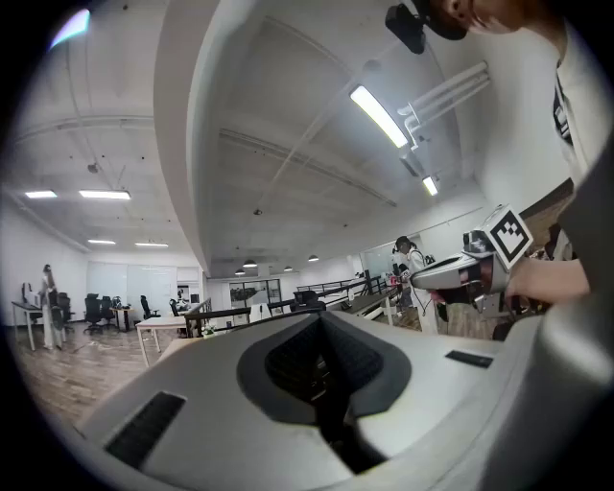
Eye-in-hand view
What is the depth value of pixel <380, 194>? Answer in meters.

Somewhere near 3.79m.

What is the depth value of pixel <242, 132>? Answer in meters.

Somewhere near 1.59m.

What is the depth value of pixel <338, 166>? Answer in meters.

Somewhere near 2.65m.

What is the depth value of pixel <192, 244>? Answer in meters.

Somewhere near 2.14m.

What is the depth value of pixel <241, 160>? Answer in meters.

Somewhere near 2.15m.

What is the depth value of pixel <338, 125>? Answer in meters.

Somewhere near 1.78m.

